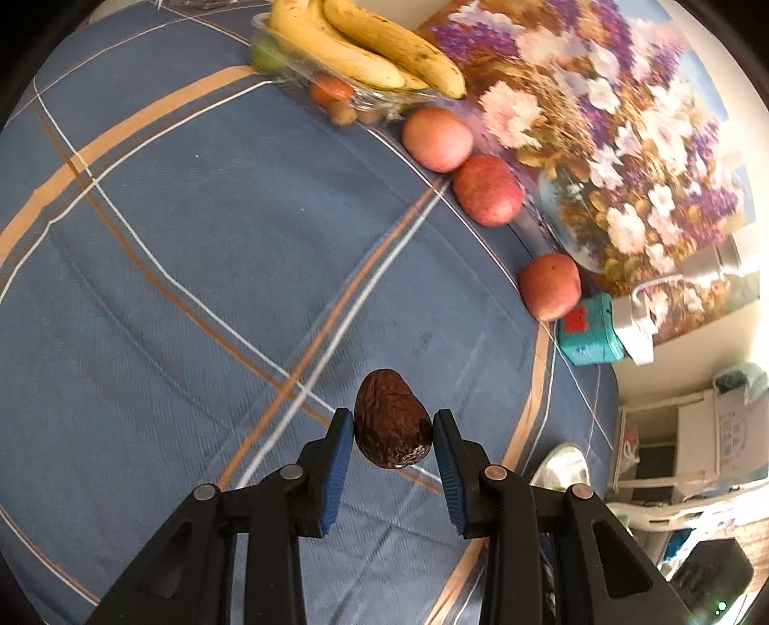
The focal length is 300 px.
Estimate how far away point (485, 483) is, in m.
0.071
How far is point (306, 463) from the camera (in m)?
0.080
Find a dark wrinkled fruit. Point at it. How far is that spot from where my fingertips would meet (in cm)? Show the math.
Where the fingertips would meet: at (388, 414), depth: about 13.1 cm
Dark wrinkled fruit: at (390, 425), depth: about 11.6 cm
Ahead = object depth - fingertip depth = 11.6 - 13.1 = -1.5 cm
Right of the fingertips: about 0.1 cm
Down from the fingertips: about 0.1 cm
Straight-line distance = sqrt(ahead^2 + right^2 + down^2) = sqrt((-1.5)^2 + 0.1^2 + 0.1^2) = 1.5 cm
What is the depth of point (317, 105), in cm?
20.1
